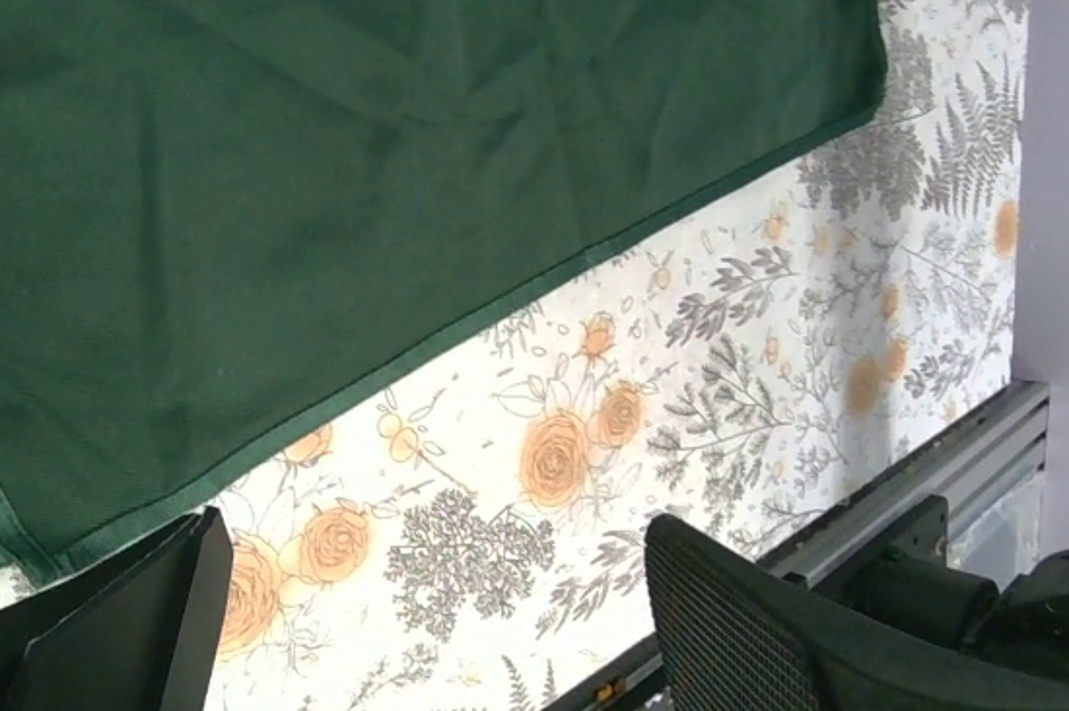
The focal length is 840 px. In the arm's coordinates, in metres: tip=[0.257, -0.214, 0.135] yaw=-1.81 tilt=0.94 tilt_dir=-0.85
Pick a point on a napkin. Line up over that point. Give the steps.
Napkin: pixel (278, 195)
Where the gripper would land: (177, 429)
Error right in the picture ≈ 0.034 m
Error up in the picture ≈ 0.068 m
Picture right, in the arm's axes = (cos(yaw), sin(yaw)) = (cos(-1.81), sin(-1.81)) = (-0.237, -0.972)
Picture up, in the arm's axes = (-sin(yaw), cos(yaw)) = (0.972, -0.237)
Move = error right × picture right + error up × picture up = 0.034 × (-0.237, -0.972) + 0.068 × (0.972, -0.237) = (0.058, -0.049) m
Target = tip + move = (0.257, -0.214) + (0.058, -0.049) = (0.315, -0.263) m
Distance to move = √(0.058² + (-0.049)²) = 0.076 m
Lined up before moving (within 0.02 m)? 0.076 ≥ 0.02, so no
